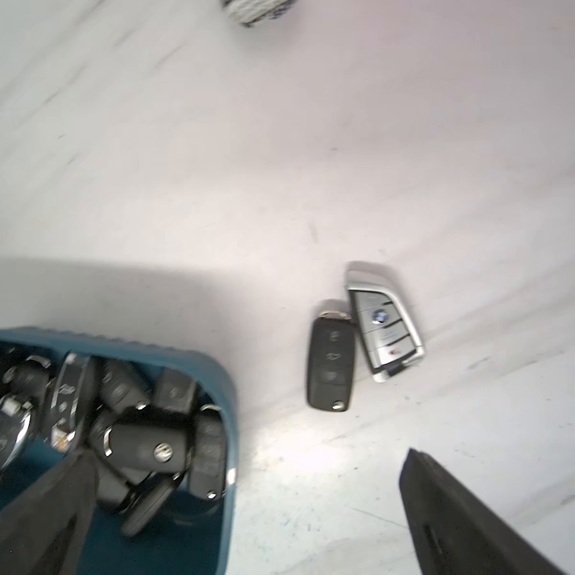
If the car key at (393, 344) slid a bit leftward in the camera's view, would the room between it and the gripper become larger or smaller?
smaller

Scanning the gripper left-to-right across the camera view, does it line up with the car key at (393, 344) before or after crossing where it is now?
after

